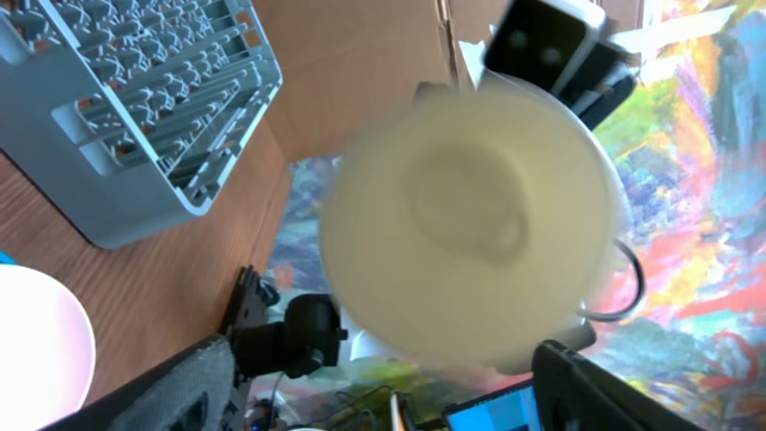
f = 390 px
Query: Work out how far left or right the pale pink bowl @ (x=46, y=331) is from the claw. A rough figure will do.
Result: Left by 24 cm
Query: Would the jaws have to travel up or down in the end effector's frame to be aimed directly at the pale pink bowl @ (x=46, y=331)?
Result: Down
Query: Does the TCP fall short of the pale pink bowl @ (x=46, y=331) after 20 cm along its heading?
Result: No
